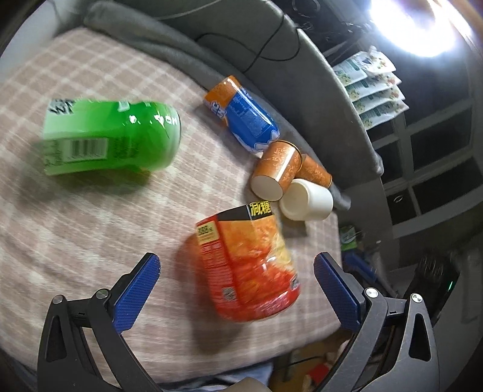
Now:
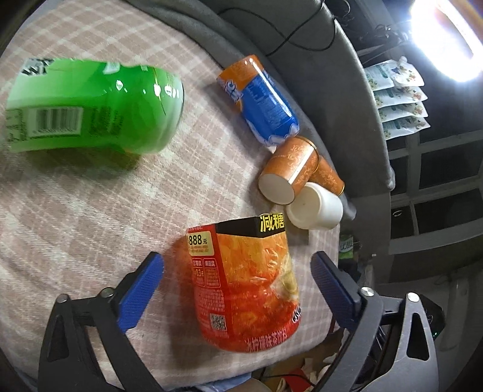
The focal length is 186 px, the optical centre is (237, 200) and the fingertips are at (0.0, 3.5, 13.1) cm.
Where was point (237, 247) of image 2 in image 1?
[235, 230]
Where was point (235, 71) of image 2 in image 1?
[217, 92]
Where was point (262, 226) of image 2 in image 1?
[252, 211]
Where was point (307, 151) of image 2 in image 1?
[289, 151]
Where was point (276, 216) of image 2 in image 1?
[263, 204]
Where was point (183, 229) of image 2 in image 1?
[192, 228]
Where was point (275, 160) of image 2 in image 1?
[262, 163]
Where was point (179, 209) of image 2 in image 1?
[187, 213]
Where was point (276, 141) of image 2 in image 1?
[261, 148]
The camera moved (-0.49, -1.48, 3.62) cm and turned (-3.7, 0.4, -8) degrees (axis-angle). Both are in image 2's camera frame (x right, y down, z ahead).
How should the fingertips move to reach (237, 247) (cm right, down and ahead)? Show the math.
Same point in image 1: (235, 230)
Lens distortion: small
Without the rotation = (235, 230) rotated by (3.7, -0.4, 8) degrees = (230, 217)
Shift in y = 217 - 247 = -30 px
Pixels from centre = 217 - 200 = 17 px
Depth = (focal length * move down - pixels from centre * move ahead) / shift = (186 * (-1.48) - 17 * 3.62) / (-30) = (-275.28 - 61.54) / (-30) = -336.82 / (-30) = 11.2 cm
Right of the camera = (x - centre x) * depth / focal length = (237 - 237) * 11.2 / 186 = 0.0 cm
Down from the camera = (y - centre y) * depth / focal length = (247 - 200) * 11.2 / 186 = 2.8 cm
From the fingertips = (right, down, depth) - fingertips = (0.0, 2.8, 11.2) - (0.0, 3.5, 13.1) = (0.0, -0.7, -1.9) cm
Would the fingertips close on that exact spot? maybe
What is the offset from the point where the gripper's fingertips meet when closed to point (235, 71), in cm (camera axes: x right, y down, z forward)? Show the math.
Same point in image 1: (217, 92)
Lens distortion: too large to triangulate
Depth ~ 18.3 cm
Right of the camera ~ -0.3 cm
Down from the camera ~ -15.4 cm
From the fingertips = (right, down, depth) - fingertips = (-0.3, -15.4, 18.3) - (0.0, 3.5, 13.1) = (-0.3, -18.9, 5.2) cm
Would the fingertips close on that exact spot? no
